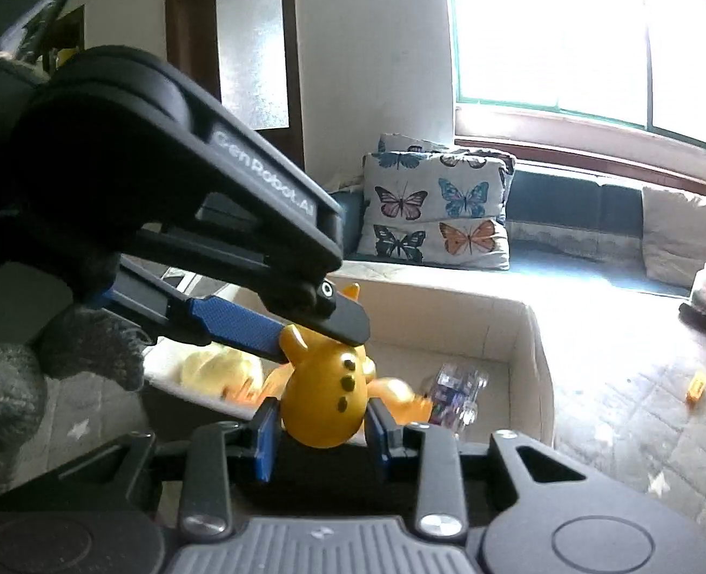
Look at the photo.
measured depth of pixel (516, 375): 320 mm.
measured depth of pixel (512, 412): 299 mm.
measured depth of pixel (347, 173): 2041 mm.
